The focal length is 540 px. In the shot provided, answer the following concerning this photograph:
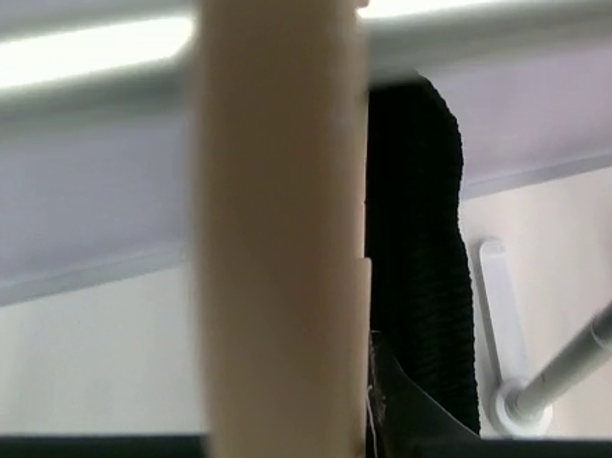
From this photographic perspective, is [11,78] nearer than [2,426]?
Yes

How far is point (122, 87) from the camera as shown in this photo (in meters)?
0.09

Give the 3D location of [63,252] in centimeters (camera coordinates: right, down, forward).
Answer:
(-26.0, 2.7, 60.6)

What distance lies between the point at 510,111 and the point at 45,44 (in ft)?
1.76

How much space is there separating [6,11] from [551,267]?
0.53 meters

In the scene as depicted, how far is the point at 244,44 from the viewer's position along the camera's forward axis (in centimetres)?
4.3

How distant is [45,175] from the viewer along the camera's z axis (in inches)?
19.75

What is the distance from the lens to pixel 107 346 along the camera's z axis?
0.58 meters

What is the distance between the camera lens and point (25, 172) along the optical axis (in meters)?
0.49

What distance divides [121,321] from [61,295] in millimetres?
81

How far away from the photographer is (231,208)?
0.143 feet

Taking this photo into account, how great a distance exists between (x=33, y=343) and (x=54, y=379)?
5.1 cm

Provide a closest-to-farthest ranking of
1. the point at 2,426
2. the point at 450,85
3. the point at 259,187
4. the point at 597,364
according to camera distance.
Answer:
1. the point at 259,187
2. the point at 597,364
3. the point at 450,85
4. the point at 2,426

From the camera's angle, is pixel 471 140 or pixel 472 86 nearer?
pixel 472 86

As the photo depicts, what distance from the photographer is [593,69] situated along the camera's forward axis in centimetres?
51.9

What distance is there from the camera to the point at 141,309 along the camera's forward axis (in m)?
0.60

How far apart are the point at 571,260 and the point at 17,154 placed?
0.55m

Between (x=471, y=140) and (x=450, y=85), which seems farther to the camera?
(x=471, y=140)

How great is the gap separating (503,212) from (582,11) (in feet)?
1.87

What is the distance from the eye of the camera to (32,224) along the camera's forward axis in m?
0.56

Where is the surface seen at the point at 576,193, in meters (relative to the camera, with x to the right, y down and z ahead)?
(0.323, -0.044, 0.620)

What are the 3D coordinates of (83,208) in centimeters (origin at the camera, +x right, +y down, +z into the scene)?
(-21.5, -1.9, 55.1)

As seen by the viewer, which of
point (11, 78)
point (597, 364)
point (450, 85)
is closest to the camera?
point (11, 78)
